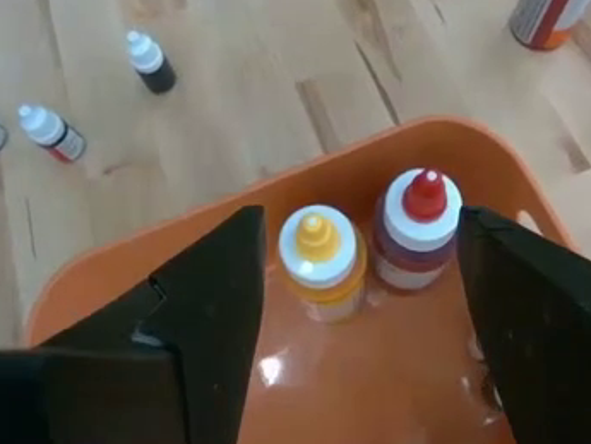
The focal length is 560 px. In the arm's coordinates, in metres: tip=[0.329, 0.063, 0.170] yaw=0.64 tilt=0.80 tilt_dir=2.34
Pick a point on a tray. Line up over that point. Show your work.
Tray: pixel (367, 383)
Where the gripper would land: (390, 332)
Offset right in the image ≈ -0.012 m
Offset up in the image ≈ -0.022 m
Image right, in the arm's axes = (cos(yaw), sin(yaw)) = (cos(0.64), sin(0.64)) = (0.802, 0.597)
Image up, in the arm's axes = (-sin(yaw), cos(yaw)) = (-0.597, 0.802)
Move = offset right × image right + offset up × image up = -0.012 × (0.802, 0.597) + (-0.022) × (-0.597, 0.802) = (0.004, -0.025) m
Goal = tip + move = (0.329, 0.063) + (0.004, -0.025) = (0.333, 0.038) m
Distance to move = √(0.004² + (-0.025)²) = 0.025 m
Lined up before moving (within 0.02 m)? 0.025 ≥ 0.02, so no
